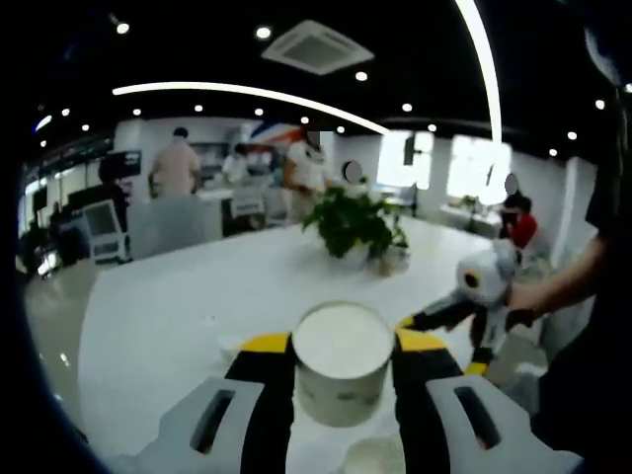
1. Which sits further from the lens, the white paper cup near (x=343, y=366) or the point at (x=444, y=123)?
the point at (x=444, y=123)
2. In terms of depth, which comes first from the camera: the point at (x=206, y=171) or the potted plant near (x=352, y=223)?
the potted plant near (x=352, y=223)
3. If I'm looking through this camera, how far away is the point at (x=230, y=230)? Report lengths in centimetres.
262.2 centimetres
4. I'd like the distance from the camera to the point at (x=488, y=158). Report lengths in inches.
143.9 inches
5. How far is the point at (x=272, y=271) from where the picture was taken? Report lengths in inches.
30.1 inches
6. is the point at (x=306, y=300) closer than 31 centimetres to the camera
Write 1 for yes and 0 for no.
0
